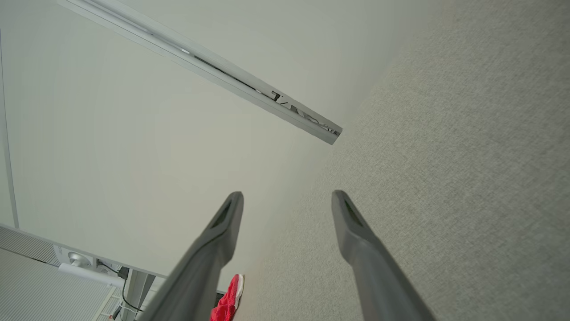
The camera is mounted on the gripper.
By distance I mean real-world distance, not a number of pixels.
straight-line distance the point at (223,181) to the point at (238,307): 44.1 centimeters
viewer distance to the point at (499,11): 20.0 centimeters
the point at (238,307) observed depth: 53.1 centimeters
